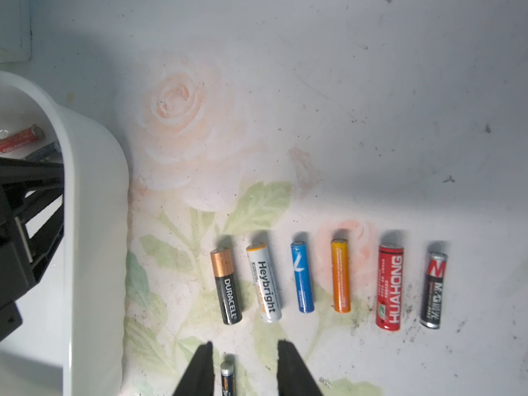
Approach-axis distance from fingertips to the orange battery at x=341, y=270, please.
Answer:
6.6 centimeters forward.
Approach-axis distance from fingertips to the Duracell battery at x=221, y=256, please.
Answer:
7.8 centimeters forward.
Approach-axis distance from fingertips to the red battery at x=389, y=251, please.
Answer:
6.3 centimeters forward.
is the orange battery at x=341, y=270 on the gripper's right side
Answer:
yes
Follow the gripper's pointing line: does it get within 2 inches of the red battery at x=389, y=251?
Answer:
no
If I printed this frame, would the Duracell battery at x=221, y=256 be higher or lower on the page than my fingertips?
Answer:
In the frame, the Duracell battery at x=221, y=256 appears higher than the fingertips.
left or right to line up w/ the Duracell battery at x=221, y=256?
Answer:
My answer: left.
